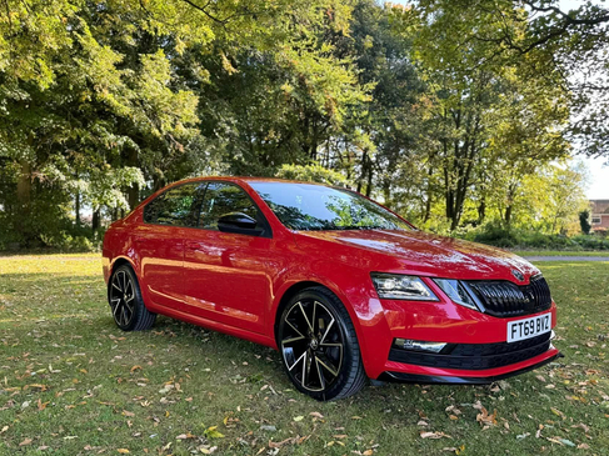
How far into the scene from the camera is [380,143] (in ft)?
78.7

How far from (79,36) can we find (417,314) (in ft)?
40.0

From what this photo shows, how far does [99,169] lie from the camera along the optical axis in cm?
1547

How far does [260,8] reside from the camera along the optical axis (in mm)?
9029

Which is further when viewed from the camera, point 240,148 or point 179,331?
point 240,148

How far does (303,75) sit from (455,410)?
17614mm

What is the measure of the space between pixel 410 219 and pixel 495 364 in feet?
85.2

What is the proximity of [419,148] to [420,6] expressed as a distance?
15.1 metres

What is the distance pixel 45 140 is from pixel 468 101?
18.8 m

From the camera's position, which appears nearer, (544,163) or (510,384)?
(510,384)

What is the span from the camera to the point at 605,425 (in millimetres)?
2848

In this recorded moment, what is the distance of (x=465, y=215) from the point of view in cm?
3464

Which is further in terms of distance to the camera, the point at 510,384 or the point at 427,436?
the point at 510,384

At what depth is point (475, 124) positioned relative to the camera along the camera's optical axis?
24096mm

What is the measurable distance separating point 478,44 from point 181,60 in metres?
11.8

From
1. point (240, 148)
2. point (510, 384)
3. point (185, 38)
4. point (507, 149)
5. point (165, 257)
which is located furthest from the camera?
point (240, 148)

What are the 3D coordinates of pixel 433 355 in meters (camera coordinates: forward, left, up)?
(2.63, -0.79, -0.78)

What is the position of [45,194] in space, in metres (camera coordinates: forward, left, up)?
(16.60, 9.48, 1.21)

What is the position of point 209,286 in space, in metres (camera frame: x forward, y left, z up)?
(3.88, 0.83, -0.52)

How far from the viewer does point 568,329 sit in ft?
17.3

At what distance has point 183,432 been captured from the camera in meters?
2.69

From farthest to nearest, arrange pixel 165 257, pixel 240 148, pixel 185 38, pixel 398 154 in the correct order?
pixel 398 154, pixel 240 148, pixel 185 38, pixel 165 257

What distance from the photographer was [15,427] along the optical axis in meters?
2.75
